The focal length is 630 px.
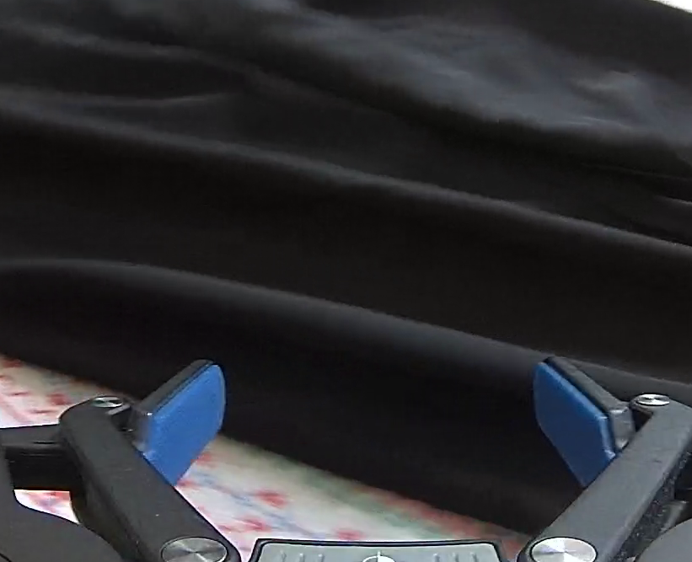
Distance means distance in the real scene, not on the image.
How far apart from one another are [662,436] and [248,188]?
0.705 feet

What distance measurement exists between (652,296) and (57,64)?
31.6 cm

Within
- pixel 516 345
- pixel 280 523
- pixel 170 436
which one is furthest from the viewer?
pixel 516 345

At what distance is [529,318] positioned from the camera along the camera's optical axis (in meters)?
0.234

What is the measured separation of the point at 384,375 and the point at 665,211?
14.8 centimetres

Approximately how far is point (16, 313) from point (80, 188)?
0.070 metres

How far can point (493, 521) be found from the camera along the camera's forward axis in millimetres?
194

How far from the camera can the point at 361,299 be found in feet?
0.792

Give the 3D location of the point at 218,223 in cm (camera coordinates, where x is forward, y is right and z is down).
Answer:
(26.1, -5.4, -2.4)

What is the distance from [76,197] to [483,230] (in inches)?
7.06

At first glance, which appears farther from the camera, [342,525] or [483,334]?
[483,334]

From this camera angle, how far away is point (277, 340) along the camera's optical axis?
0.730ft

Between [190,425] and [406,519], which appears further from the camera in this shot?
[406,519]

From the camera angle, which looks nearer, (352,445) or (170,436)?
(170,436)

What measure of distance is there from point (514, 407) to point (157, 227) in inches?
6.33

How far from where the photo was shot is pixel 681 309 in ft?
0.761

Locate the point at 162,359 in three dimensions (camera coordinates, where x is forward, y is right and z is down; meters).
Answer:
(0.224, -0.067, 0.029)

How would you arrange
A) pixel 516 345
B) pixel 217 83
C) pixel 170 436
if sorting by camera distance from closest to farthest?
pixel 170 436, pixel 516 345, pixel 217 83

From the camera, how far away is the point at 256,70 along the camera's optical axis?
0.303m

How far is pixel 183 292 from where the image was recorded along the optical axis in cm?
22.9

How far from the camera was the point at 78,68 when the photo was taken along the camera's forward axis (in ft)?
0.993

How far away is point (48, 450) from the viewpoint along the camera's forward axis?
8.4 centimetres

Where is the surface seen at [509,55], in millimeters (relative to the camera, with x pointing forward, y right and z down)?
(337, 94, -129)
